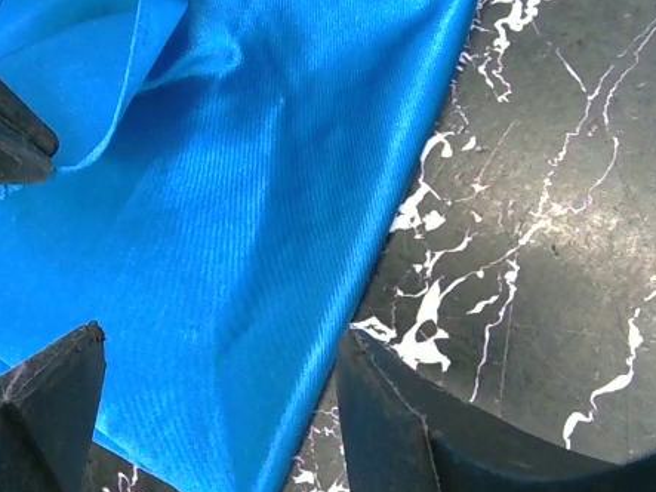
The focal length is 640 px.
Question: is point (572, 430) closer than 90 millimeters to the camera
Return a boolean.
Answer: False

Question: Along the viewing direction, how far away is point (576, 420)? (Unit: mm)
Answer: Roughly 233 millimeters.

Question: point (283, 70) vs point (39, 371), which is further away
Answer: Point (283, 70).

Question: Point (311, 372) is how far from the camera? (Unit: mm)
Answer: Roughly 246 millimeters.

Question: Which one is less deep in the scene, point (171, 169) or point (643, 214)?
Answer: Point (643, 214).

